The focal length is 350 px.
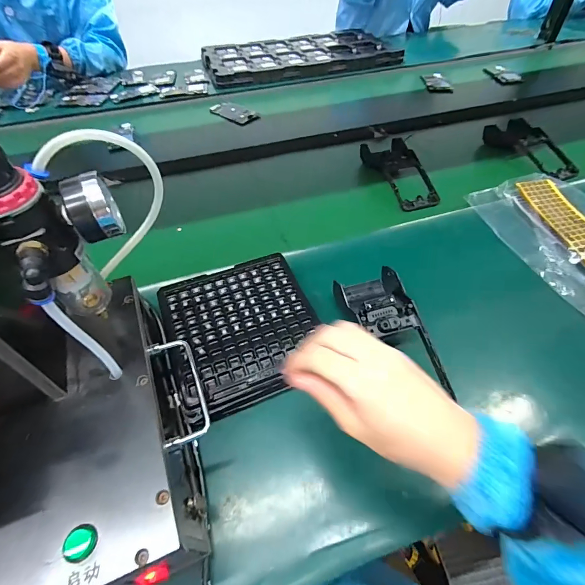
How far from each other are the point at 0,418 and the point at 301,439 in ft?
0.83

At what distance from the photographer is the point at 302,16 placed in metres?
2.21

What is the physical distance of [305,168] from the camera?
2.383 ft

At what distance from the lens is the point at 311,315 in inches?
15.65

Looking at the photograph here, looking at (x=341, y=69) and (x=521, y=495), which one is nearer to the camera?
(x=521, y=495)

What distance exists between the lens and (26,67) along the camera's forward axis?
87.7 centimetres

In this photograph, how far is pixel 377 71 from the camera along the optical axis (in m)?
1.06

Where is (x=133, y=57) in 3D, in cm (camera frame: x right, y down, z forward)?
(-97.0, -143.1, 211.5)

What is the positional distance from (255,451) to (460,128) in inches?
28.96

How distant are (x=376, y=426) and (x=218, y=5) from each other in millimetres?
2728

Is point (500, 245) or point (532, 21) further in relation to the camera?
point (532, 21)

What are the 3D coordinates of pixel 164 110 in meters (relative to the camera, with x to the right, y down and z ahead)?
(-0.324, -0.460, 0.878)

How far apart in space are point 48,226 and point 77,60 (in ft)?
3.70

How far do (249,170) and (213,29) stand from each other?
210.8 centimetres

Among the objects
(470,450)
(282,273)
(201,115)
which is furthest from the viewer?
(201,115)

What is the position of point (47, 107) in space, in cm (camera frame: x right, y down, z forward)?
(-64.3, -48.7, 91.2)

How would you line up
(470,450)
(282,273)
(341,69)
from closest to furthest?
(470,450), (282,273), (341,69)

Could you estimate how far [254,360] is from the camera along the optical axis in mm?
361

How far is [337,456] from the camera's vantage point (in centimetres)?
34.7

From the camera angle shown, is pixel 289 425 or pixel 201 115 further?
pixel 201 115

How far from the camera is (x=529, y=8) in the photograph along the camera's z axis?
1.42 m

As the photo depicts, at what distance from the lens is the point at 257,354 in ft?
1.20

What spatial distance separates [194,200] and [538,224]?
61.7 cm
